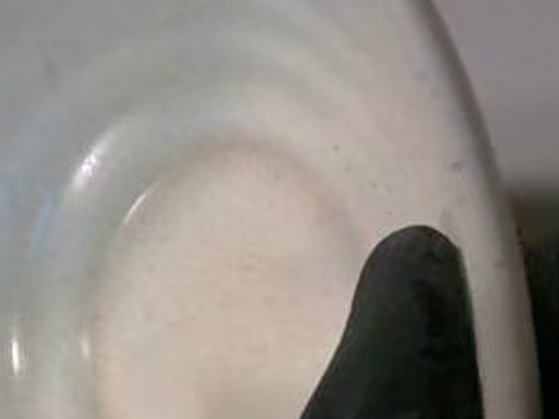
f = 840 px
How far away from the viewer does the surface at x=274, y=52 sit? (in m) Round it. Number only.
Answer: 0.13
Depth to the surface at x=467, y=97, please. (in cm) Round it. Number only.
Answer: 7
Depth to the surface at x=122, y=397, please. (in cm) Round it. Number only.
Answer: 16
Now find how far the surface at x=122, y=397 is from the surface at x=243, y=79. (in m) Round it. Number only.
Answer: 0.06
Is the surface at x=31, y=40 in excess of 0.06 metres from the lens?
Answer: yes
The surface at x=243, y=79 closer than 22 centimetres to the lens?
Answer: yes
